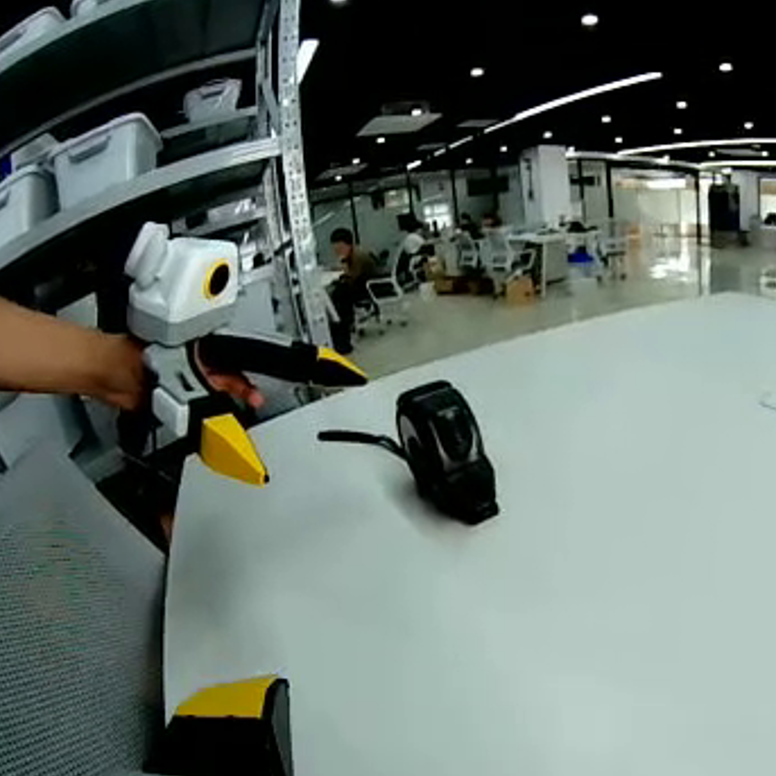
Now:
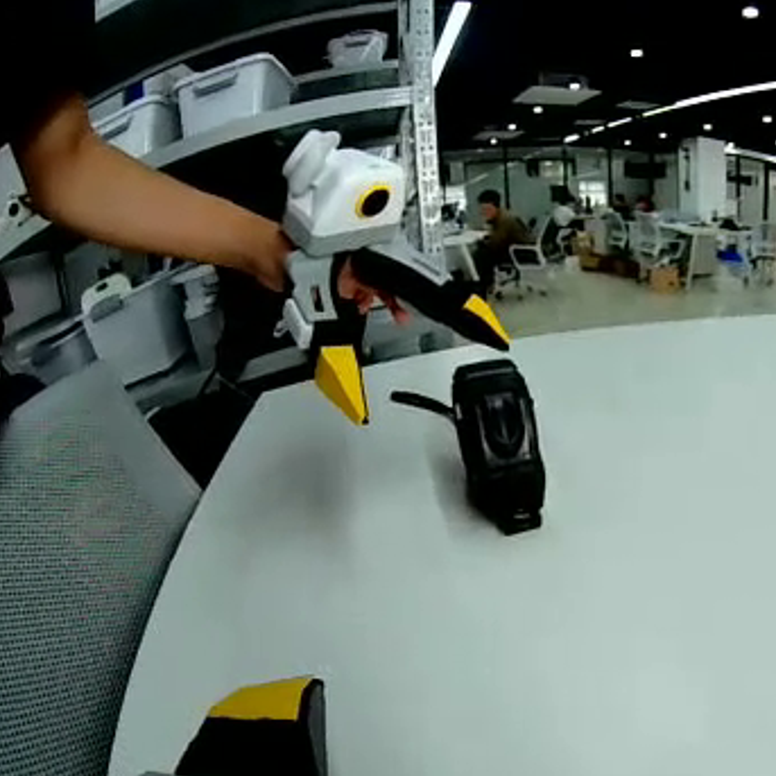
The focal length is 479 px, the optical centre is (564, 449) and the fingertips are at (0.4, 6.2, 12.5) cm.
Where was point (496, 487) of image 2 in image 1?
[455, 487]
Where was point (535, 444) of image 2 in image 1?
[480, 446]
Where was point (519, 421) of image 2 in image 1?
[468, 428]
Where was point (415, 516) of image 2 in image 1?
[382, 528]
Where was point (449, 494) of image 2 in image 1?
[408, 504]
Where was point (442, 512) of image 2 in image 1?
[407, 519]
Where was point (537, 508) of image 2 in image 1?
[493, 498]
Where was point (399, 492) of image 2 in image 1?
[360, 511]
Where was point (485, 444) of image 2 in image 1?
[442, 452]
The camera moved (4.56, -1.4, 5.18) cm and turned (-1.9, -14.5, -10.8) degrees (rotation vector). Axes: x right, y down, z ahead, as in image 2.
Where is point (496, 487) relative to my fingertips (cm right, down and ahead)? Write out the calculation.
Same point in image 1: (455, 487)
Lens distortion: small
Corrected for the turn = (455, 487) rotated by (1.9, 14.5, 10.8) degrees = (574, 461)
Disparity in x = 574 - 496 = 78 px
Pixels from centre = 574 - 564 = 10 px
Depth = (focal length · move right - pixels from centre · move ahead) / disparity = (479 · 4.56 - 10 · 5.18) / 78 = (2184.24 - 51.8) / 78 = 2132.44 / 78 = 27.3 cm
Right of the camera = (x - centre x) · depth / focal length = (496 - 564) · 27.3 / 479 = -3.9 cm
Down from the camera = (y - centre y) · depth / focal length = (487 - 449) · 27.3 / 479 = 2.2 cm
Offset = (right, down, depth) - fingertips = (-3.9, 2.2, 27.3) - (0.4, 6.2, 12.5) = (-4.3, -4.0, 14.8) cm
Between the fingers? no
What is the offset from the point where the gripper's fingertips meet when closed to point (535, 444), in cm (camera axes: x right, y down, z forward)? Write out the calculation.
Same point in image 1: (480, 446)
Lens distortion: small
Corrected for the turn = (480, 446) rotated by (1.9, 14.5, 10.8) degrees = (605, 426)
Disparity in x = 605 - 535 = 70 px
Pixels from centre = 605 - 564 = 41 px
Depth = (focal length · move right - pixels from centre · move ahead) / disparity = (479 · 4.56 - 41 · 5.18) / 70 = (2184.24 - 212.38) / 70 = 1971.86 / 70 = 28.2 cm
Right of the camera = (x - centre x) · depth / focal length = (535 - 564) · 28.2 / 479 = -1.7 cm
Down from the camera = (y - centre y) · depth / focal length = (444 - 449) · 28.2 / 479 = -0.3 cm
Offset = (right, down, depth) - fingertips = (-1.7, -0.3, 28.2) - (0.4, 6.2, 12.5) = (-2.1, -6.5, 15.7) cm
Between the fingers? no
